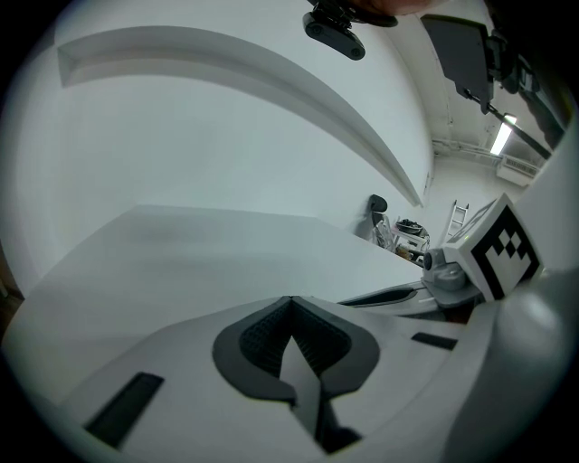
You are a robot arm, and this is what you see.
Operator: How far away from the viewer does the spot at pixel (x=240, y=279) sit, in m?
Robot: 0.225 m
Operator: Depth to the spot at pixel (x=319, y=107), please. Give it in m.
Robot: 0.685 m
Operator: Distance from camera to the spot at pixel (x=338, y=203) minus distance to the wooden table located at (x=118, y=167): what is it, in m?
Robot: I can't tell, because I don't see any wooden table.
Operator: Where in the image do you see the white table, and how far from the camera (in m)?
Robot: (x=199, y=244), 0.287 m
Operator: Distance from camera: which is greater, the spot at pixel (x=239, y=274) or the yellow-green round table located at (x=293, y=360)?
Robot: This image doesn't seem to have a yellow-green round table in it.
